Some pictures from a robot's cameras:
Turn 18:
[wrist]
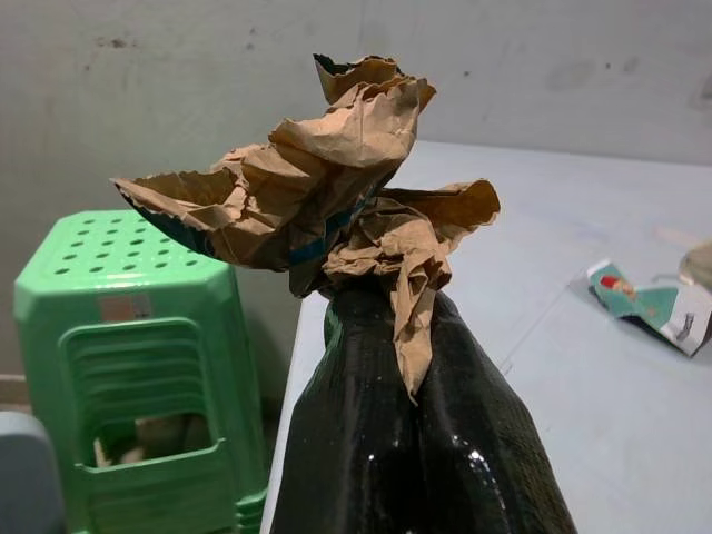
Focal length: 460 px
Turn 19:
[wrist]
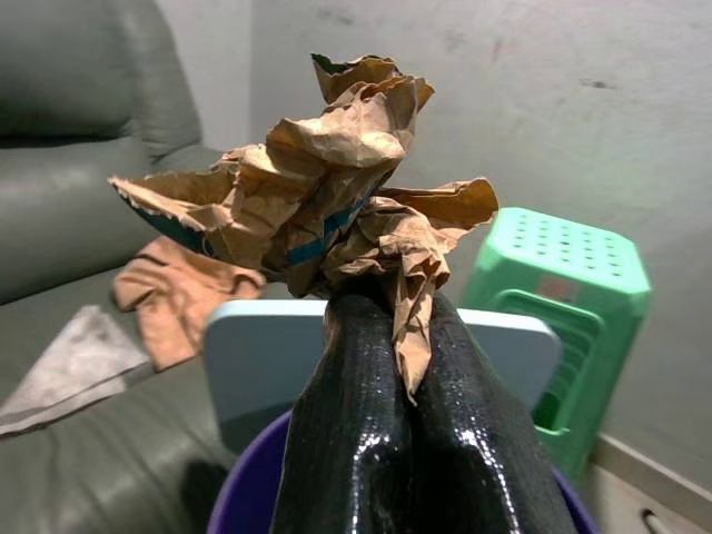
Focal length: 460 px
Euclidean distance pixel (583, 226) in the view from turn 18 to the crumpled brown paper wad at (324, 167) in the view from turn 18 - 17.7 inches
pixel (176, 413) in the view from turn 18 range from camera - 26.1 inches
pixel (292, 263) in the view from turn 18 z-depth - 4.0 inches
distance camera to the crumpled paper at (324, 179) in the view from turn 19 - 3.5 inches
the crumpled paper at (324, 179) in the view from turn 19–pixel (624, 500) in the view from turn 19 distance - 49.8 inches
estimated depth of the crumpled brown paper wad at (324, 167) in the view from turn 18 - 3.6 inches
